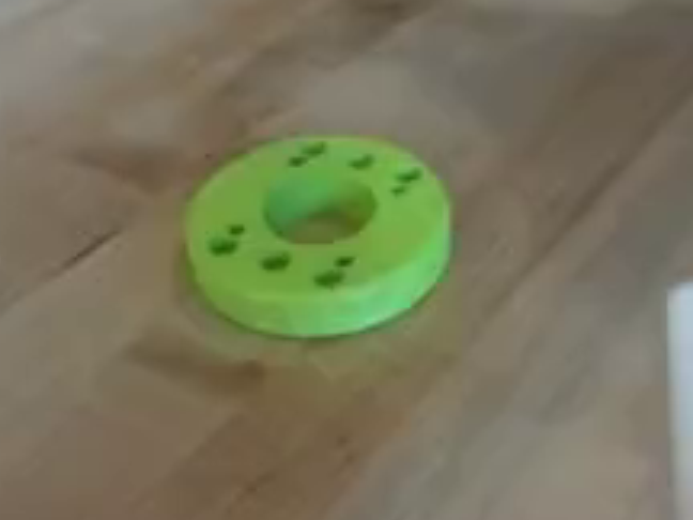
range to the spot at column 595, row 361 = 382 mm
the spot at column 126, row 293 range from camera = 425 mm
dist the spot at column 595, row 361 to the spot at column 226, row 91 = 211 mm
deeper of the spot at column 274, row 20 and the spot at column 527, row 245 = the spot at column 274, row 20
